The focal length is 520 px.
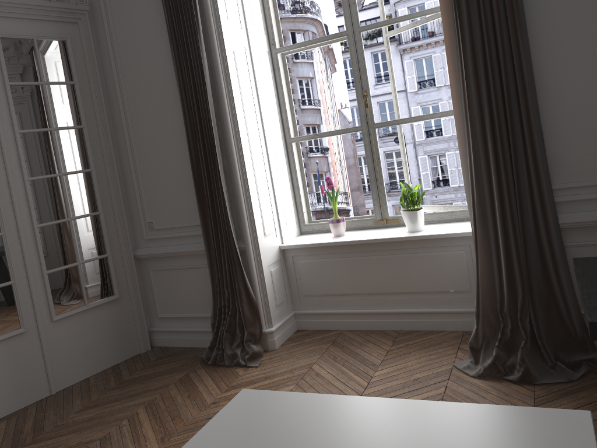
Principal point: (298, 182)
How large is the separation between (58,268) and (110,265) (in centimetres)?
40

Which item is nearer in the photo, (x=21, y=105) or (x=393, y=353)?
(x=393, y=353)

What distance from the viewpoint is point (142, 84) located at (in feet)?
13.1

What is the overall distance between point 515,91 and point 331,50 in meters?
4.32

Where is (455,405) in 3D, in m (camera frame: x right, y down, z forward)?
(0.38, 0.54, 1.24)

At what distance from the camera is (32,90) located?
366 centimetres

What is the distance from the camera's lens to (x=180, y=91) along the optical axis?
12.1 ft

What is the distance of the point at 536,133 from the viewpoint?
2808mm

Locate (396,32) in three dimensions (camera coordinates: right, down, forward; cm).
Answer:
(80, -121, 419)

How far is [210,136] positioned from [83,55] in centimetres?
125

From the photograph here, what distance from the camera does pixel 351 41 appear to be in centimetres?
392

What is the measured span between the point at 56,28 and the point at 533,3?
324 centimetres

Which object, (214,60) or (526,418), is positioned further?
(214,60)

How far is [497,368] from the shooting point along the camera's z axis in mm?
2801

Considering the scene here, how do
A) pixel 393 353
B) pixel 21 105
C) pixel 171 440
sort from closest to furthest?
pixel 171 440 < pixel 393 353 < pixel 21 105

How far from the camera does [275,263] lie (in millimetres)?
3921

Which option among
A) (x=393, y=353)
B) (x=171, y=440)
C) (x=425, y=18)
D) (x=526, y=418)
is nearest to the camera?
(x=526, y=418)

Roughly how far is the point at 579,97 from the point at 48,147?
345 cm

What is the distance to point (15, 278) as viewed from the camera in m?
3.46

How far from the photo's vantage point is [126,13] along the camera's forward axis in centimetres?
395

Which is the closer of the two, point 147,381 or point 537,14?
point 537,14

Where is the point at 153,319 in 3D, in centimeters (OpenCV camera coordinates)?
(-119, 113, 425)

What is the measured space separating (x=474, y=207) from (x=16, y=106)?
3.09 meters
